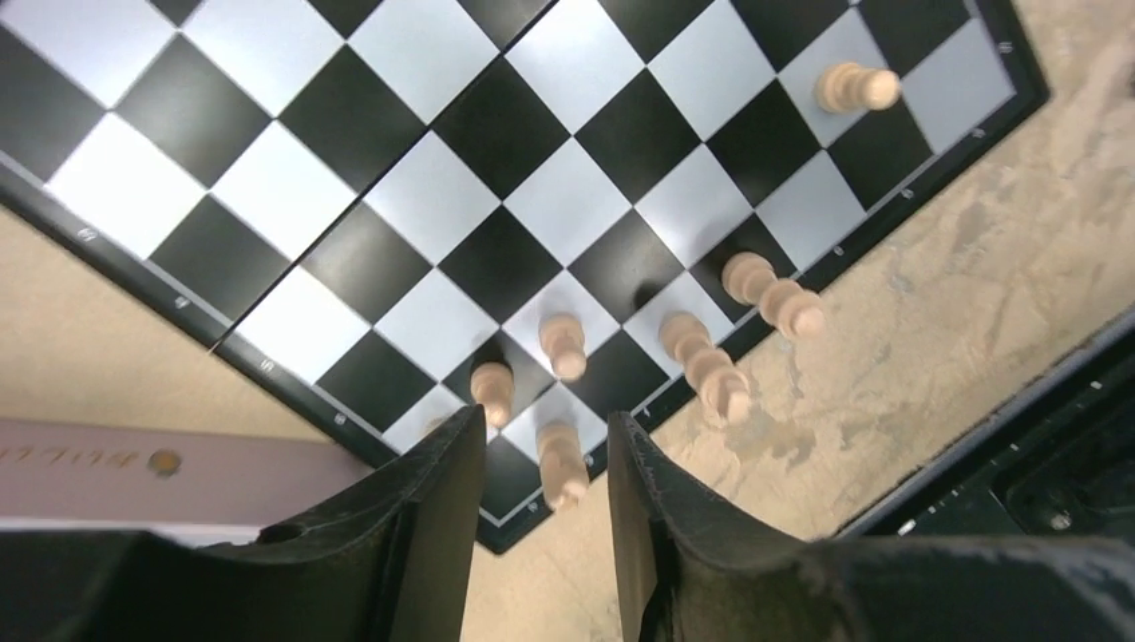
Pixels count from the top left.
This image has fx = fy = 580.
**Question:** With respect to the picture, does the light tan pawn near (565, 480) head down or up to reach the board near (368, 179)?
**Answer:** up

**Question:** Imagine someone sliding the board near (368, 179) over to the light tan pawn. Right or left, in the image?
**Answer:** right

